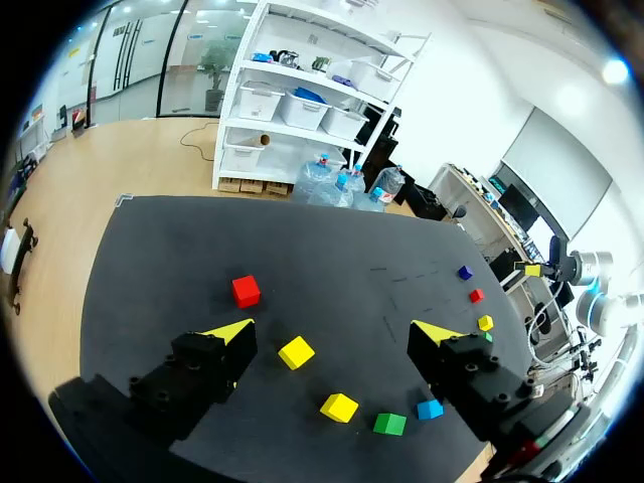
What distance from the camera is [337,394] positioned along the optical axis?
0.697 ft

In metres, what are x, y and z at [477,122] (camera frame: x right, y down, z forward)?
(2.030, -1.726, 2.053)

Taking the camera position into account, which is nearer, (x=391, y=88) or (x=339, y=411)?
(x=339, y=411)

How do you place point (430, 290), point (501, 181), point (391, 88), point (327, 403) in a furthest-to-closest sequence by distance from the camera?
1. point (501, 181)
2. point (391, 88)
3. point (430, 290)
4. point (327, 403)

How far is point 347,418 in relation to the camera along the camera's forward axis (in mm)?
190

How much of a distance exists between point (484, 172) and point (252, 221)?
3.778 meters

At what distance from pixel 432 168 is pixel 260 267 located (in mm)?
2975

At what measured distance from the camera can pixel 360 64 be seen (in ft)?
3.623

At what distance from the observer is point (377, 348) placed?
304 mm

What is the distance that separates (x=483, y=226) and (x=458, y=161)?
1.043 metres

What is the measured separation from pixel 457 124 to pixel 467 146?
0.437 metres

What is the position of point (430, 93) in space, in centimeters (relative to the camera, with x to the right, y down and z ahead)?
(113.6, -176.8, 177.9)

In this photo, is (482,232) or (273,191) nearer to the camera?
(273,191)

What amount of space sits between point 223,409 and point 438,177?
325.5 centimetres

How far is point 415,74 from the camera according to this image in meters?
1.612

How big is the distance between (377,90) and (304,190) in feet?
3.010

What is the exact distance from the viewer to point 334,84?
1.088m

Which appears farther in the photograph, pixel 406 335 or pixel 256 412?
pixel 406 335

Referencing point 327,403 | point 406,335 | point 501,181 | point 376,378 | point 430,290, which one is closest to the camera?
point 327,403

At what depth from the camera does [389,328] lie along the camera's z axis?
338mm

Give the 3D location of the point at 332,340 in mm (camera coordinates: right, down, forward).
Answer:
(1, 138, 287)

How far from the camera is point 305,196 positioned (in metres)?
1.432

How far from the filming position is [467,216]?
2.791 meters
